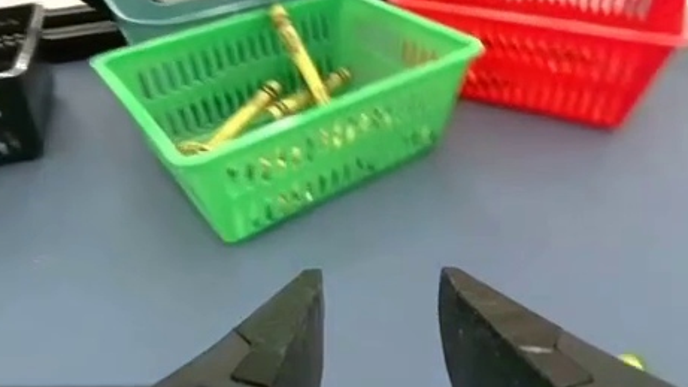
camera depth of pixel <1, 186>	253 mm
depth at pixel <652, 342>	170 mm
pixel <284, 42> observed depth	269 mm
farther from viewpoint pixel <16, 149> vs pixel <618, 363>	pixel <16, 149>
pixel <241, 121> depth from viewpoint	256 mm
depth of pixel <97, 95>	326 mm
distance between pixel <1, 186> and pixel <16, 149>	21 mm
